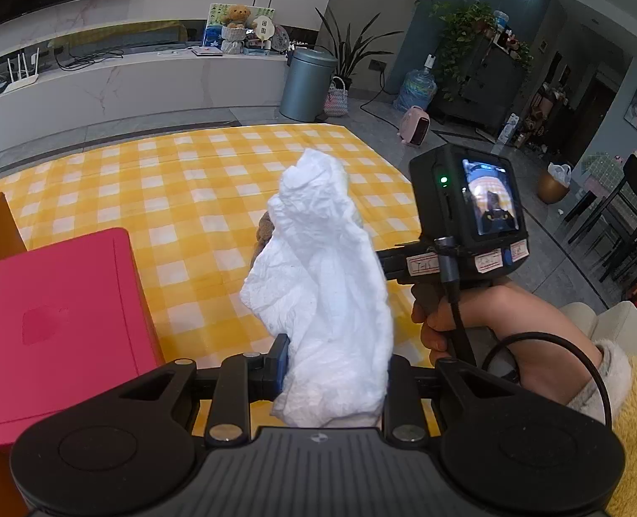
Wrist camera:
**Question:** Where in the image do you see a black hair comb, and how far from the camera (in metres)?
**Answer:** This image doesn't seem to have a black hair comb in it.

**Question:** Find a yellow-and-white checked blanket. Give the pixel, then the depth in metres.
**Answer:** 183,205, 0.35 metres

**Question:** Determine whether point 519,65 is located at a distance greater than 1 metre from the camera. Answer yes or no.
**Answer:** Yes.

